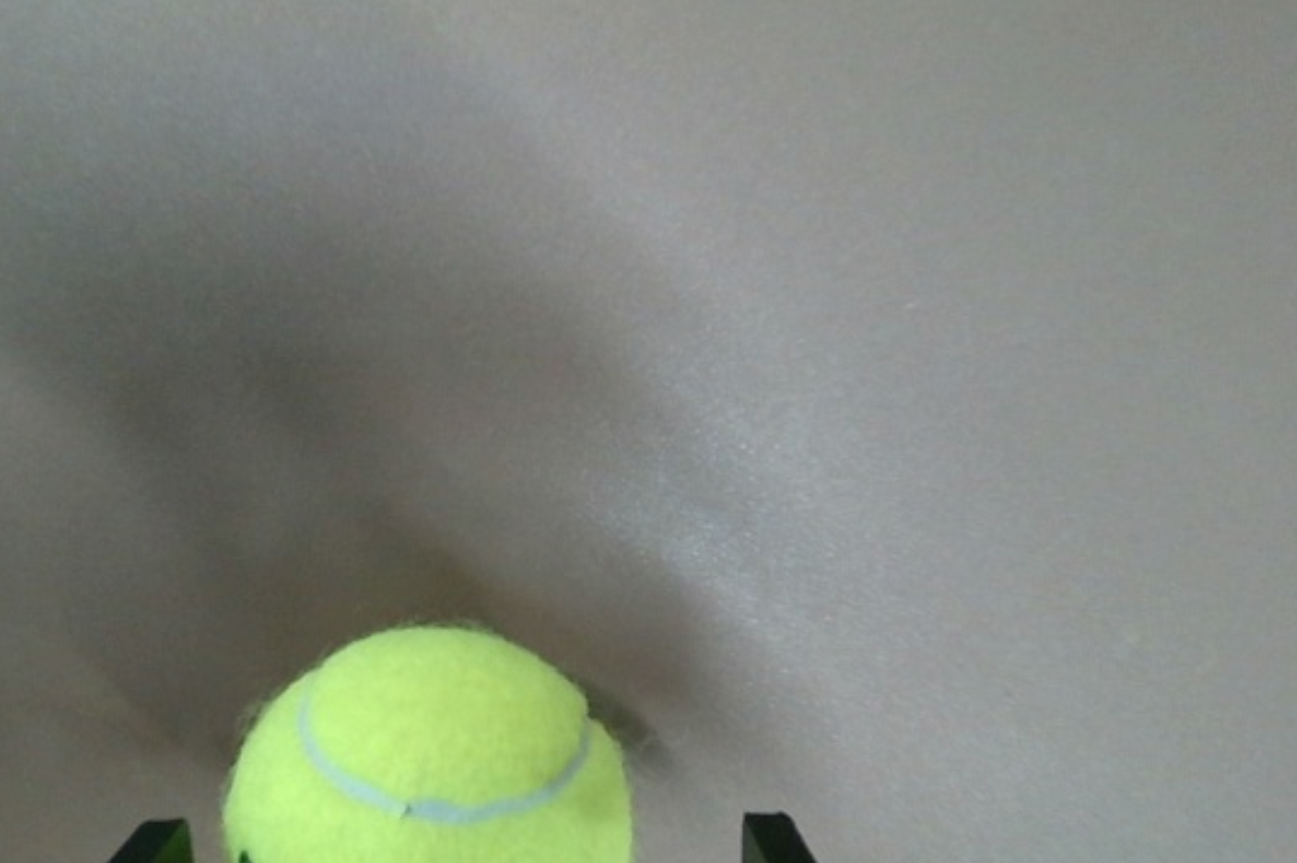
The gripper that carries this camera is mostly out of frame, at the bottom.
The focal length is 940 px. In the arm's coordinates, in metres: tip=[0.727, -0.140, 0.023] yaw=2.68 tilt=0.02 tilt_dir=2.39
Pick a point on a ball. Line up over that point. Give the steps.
Ball: at (430, 837)
Where the gripper would land: (469, 861)
Error right in the image ≈ -0.004 m
Error up in the image ≈ 0.023 m
Image right, in the arm's axes = (cos(yaw), sin(yaw)) = (cos(2.68), sin(2.68)) = (-0.895, 0.445)
Image up, in the arm's axes = (-sin(yaw), cos(yaw)) = (-0.445, -0.895)
Move = error right × image right + error up × image up = -0.004 × (-0.895, 0.445) + 0.023 × (-0.445, -0.895) = (-0.007, -0.022) m
Goal = tip + move = (0.727, -0.140) + (-0.007, -0.022) = (0.720, -0.162) m
Distance to move = √((-0.007)² + (-0.022)²) = 0.023 m
Lined up to begin with (within 0.02 m)? 0.023 ≥ 0.02, so no
